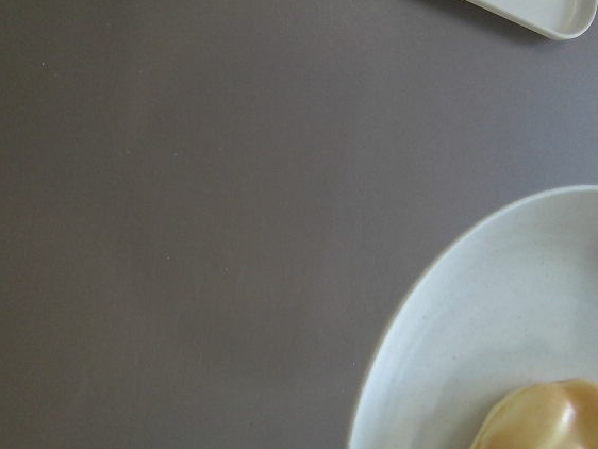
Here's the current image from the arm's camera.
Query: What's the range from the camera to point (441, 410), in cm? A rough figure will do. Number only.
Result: 18
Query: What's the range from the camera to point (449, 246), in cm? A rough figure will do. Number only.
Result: 35
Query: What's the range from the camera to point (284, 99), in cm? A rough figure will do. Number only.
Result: 31
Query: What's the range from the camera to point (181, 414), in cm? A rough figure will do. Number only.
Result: 29
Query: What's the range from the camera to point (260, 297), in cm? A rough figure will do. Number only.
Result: 30
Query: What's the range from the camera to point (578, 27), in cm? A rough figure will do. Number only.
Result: 38
